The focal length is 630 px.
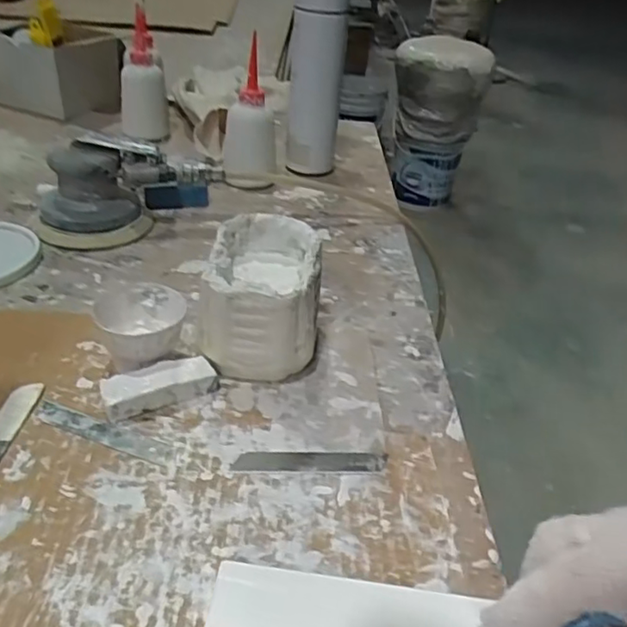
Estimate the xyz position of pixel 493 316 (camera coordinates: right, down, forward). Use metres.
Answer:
(0.566, 0.009, 1.967)

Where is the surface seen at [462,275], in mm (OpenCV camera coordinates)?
(515, -132, 2163)

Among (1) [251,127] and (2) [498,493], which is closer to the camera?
(1) [251,127]

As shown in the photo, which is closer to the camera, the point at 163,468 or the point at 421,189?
the point at 163,468

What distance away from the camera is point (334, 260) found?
643mm

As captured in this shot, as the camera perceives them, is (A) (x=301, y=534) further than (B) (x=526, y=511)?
No

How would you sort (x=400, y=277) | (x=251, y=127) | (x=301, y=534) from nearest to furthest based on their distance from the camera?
(x=301, y=534) → (x=400, y=277) → (x=251, y=127)

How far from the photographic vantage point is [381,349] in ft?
1.699

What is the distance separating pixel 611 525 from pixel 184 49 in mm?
1386

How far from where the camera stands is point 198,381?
1.427 ft

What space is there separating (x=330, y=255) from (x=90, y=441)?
1.076 feet

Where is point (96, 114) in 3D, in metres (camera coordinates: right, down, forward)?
(-0.330, -0.302, 0.956)

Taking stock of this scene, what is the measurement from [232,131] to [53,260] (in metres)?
0.292

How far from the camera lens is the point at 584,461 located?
1552 millimetres

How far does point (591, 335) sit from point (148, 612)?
1.889m

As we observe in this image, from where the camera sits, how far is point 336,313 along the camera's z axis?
21.94 inches

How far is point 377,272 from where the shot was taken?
62.7 centimetres

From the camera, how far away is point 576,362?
1839 millimetres

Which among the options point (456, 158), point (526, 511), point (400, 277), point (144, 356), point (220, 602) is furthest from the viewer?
point (456, 158)

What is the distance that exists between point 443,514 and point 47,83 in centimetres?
83.5

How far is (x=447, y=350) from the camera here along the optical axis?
1.832 m

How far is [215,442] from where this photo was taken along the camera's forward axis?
41.1 centimetres

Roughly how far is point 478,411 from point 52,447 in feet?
4.640
